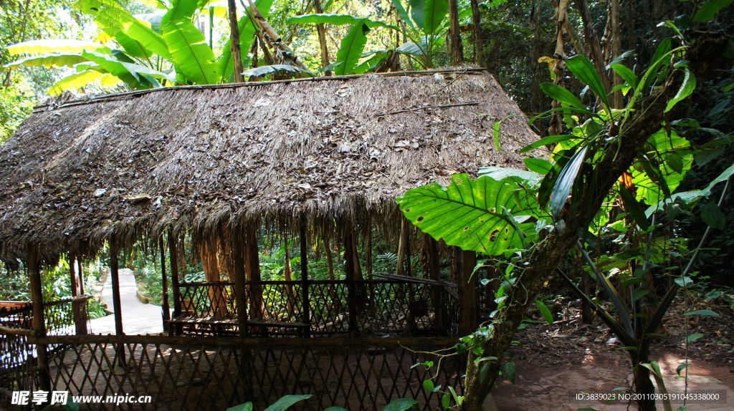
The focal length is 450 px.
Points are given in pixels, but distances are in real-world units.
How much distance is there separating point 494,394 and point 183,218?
3.00 meters

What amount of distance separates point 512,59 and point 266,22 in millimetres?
4557

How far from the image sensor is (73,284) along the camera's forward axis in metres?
5.93

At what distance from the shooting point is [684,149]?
5.74 feet

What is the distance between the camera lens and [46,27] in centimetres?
918

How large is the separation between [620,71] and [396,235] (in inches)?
79.7

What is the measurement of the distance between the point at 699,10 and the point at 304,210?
8.13 ft

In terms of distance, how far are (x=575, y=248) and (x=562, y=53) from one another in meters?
3.42

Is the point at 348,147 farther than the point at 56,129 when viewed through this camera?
No

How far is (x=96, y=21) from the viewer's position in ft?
19.3

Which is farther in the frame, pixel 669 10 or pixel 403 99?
pixel 669 10

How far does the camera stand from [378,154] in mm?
3650

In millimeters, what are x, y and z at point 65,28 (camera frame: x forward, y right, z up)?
(9625, -6385, 3758)

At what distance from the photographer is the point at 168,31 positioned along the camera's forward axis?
18.2 ft

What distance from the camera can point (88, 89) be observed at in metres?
13.0

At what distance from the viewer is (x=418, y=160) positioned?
356 centimetres

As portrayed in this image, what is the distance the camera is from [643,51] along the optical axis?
7.01m

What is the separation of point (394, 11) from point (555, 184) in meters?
8.71

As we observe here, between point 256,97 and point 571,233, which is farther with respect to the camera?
point 256,97

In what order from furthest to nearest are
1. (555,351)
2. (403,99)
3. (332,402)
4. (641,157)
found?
(555,351), (403,99), (332,402), (641,157)

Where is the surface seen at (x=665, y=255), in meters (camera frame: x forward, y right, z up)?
(2.00, 1.31, -0.22)

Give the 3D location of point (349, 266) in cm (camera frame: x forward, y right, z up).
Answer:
(622, -24, -84)

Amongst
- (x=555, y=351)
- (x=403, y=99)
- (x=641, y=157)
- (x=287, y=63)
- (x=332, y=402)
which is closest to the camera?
(x=641, y=157)
